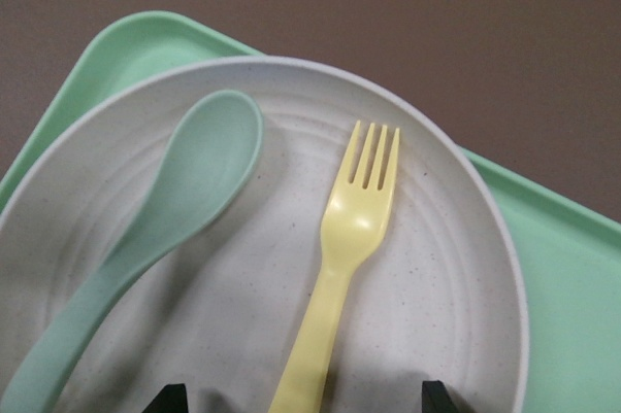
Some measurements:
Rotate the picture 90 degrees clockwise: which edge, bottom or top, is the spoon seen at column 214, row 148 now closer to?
Top
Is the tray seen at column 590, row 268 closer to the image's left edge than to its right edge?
No
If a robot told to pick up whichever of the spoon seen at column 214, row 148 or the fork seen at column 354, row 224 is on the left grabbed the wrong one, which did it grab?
The fork
